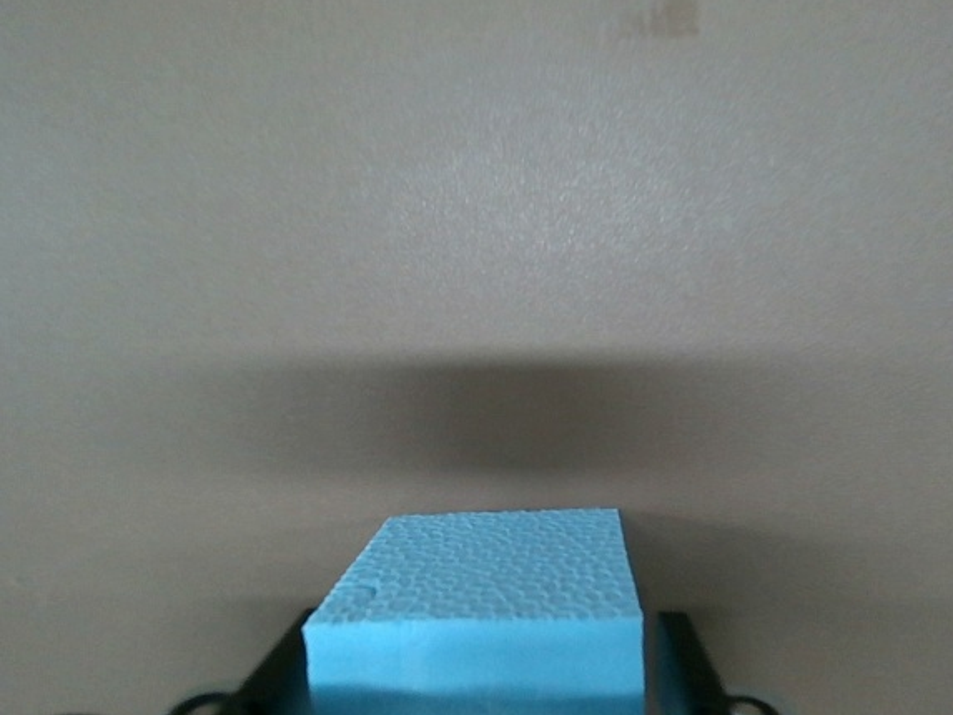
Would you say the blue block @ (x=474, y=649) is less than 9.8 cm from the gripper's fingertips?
yes

